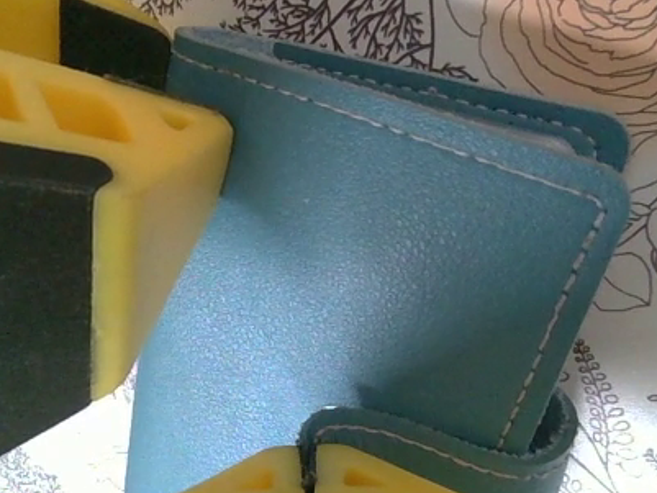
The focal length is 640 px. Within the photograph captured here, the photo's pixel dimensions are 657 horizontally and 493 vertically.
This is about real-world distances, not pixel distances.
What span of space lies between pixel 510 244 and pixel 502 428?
25 millimetres

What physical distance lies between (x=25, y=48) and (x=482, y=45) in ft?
0.225

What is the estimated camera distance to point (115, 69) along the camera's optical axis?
10.4cm

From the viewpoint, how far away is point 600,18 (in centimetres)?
8.6

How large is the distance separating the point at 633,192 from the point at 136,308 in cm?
6.9

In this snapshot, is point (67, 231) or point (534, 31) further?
point (534, 31)

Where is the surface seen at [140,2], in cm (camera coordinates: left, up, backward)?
(3.7, 4.7, -12.1)

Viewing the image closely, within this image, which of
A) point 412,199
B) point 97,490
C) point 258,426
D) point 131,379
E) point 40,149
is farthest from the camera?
point 97,490

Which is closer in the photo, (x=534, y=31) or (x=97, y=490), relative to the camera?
(x=534, y=31)

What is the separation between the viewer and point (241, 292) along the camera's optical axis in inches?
4.04

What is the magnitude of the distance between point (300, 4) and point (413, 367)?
0.203ft

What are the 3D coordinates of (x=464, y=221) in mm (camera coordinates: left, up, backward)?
(-17, 3, -80)

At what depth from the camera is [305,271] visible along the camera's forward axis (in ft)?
0.310

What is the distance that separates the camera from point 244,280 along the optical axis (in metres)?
0.101

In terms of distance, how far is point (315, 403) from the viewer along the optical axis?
0.329 feet

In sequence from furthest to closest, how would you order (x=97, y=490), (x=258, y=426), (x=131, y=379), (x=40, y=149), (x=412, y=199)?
(x=97, y=490) → (x=131, y=379) → (x=258, y=426) → (x=412, y=199) → (x=40, y=149)

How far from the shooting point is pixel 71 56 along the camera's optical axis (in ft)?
0.323

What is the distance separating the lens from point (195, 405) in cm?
11.6

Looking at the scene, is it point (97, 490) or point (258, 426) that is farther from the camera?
point (97, 490)

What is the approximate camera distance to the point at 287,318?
9.9 cm

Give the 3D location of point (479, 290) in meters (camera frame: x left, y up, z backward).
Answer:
(-0.019, -0.006, -0.082)

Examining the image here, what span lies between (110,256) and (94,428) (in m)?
0.126
